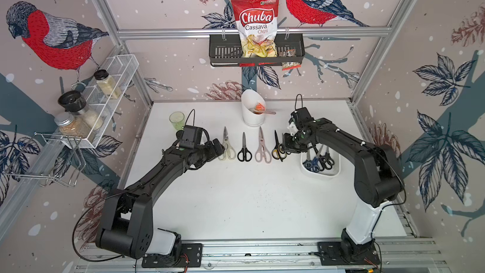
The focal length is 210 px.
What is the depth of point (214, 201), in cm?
87.3
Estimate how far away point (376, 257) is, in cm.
73.5
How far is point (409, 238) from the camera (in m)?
0.805
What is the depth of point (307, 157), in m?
0.988
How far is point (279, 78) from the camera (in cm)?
119.5
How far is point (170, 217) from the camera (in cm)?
87.7
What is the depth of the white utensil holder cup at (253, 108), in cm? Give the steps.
Real span ~ 19.2 cm
Edge pixels: (253, 90), (253, 127)
Span in pixels = 127 - 90 = 37 px
Depth = focal length * real span / span in pixels = 210 * 19.2 / 37 = 109.0 cm
